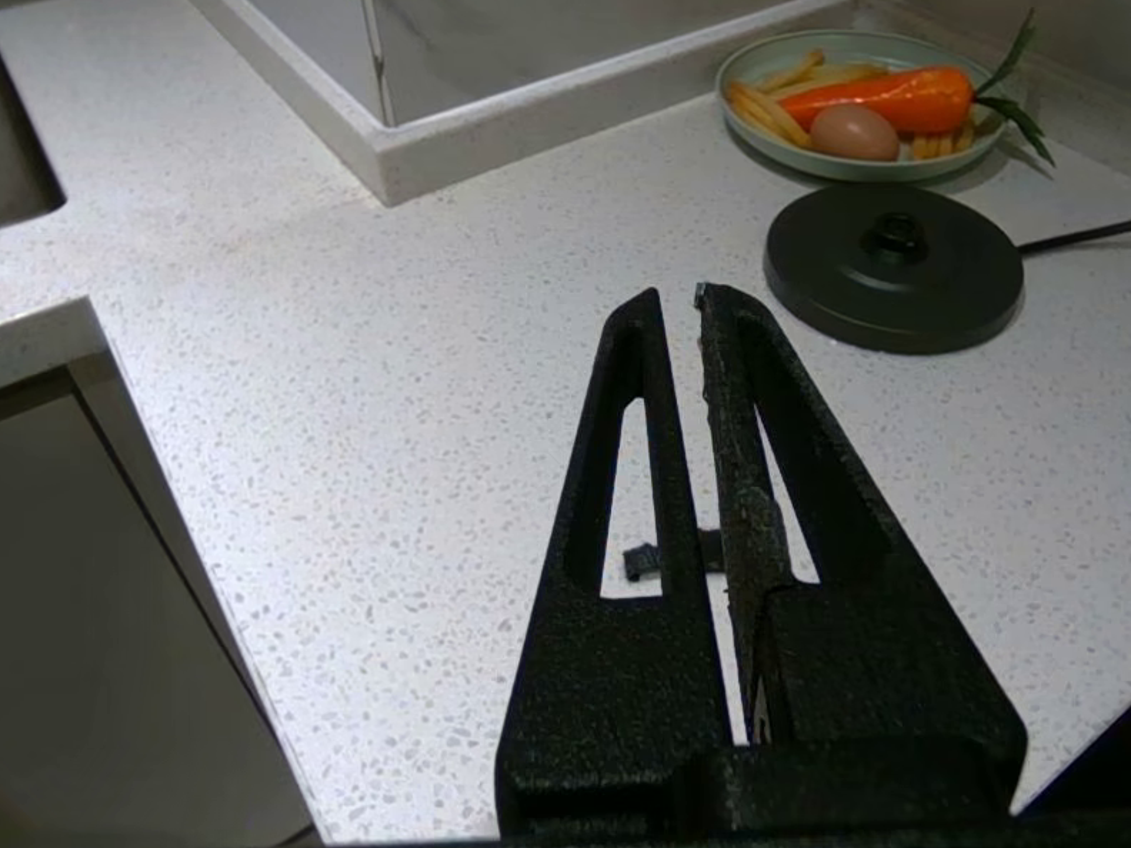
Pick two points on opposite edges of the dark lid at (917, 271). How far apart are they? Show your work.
Physical span ~ 13.8 cm
Edge pixels: (768, 247), (1021, 289)
Apparent span = sqrt((1021 - 768)**2 + (289 - 247)**2) = 256 px
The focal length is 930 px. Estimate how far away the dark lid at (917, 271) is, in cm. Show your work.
Distance = focal length * physical span / apparent span = 930 * 13.8 / 256 = 50.1 cm
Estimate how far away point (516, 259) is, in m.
0.542
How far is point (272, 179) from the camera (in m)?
0.610
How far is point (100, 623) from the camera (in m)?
0.678
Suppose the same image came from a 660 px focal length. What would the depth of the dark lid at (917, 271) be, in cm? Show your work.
Distance = focal length * physical span / apparent span = 660 * 13.8 / 256 = 35.6 cm
